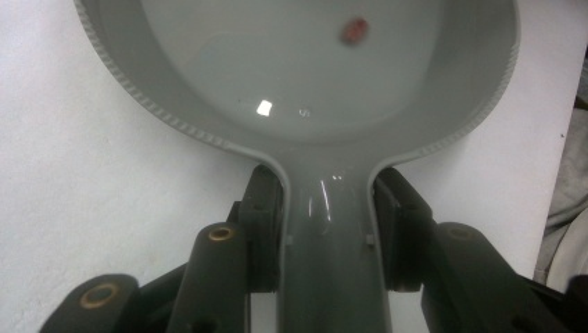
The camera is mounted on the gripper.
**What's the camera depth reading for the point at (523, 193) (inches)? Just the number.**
5.6

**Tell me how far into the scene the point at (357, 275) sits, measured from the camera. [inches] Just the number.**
3.0

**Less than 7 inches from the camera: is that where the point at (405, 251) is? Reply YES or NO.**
YES

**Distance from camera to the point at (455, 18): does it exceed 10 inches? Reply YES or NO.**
NO

